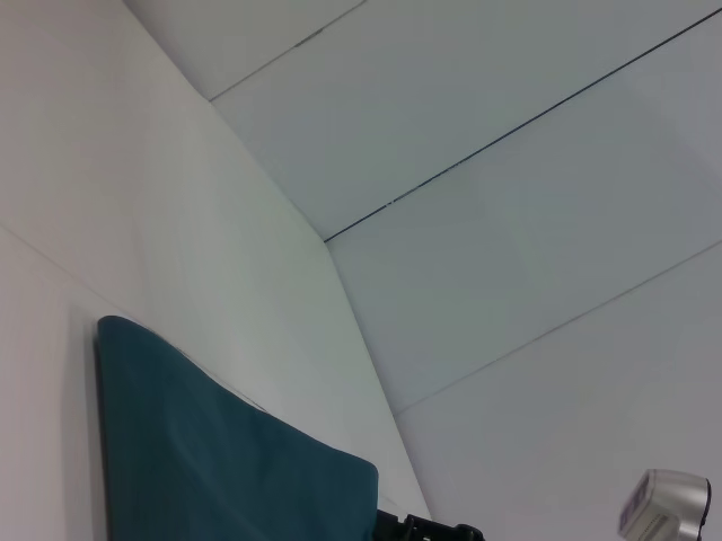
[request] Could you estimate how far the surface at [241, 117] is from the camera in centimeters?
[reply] 105.8 centimeters
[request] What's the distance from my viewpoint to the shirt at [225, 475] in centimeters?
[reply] 46.9 centimeters
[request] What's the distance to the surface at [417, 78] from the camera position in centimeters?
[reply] 109.8 centimeters
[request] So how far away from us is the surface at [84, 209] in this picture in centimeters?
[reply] 48.8 centimeters
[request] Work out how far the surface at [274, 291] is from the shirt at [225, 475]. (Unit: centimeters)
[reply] 37.7 centimeters
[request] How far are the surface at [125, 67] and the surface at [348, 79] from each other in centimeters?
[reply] 40.0 centimeters
